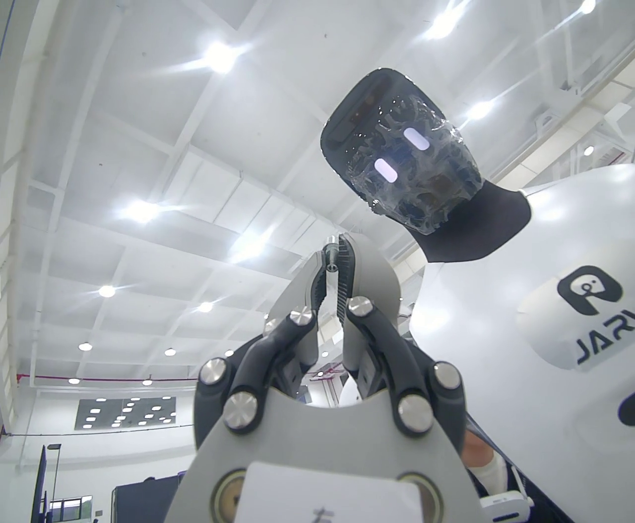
**When you look at this photo, can you tell me which of the two, the point at [360, 121] or the point at [196, 138], is positioned farther away from the camera that took it?**
Looks like the point at [196, 138].

**Which is the more distant of the point at [119, 115] and the point at [292, 16]?**
Looks like the point at [119, 115].

**I want to know how far the point at [114, 28] is from the camera. Report lengths in meters.**
Somewhere near 2.54 meters.

**How far away does the point at [205, 150] sit from the point where this was shot? Report lengths in meters.**
It's about 3.47 meters away.

**Guess how far the point at [100, 37] is from the lens. Report lengths in meters.**
The camera is 2.54 meters from the point at [100, 37].

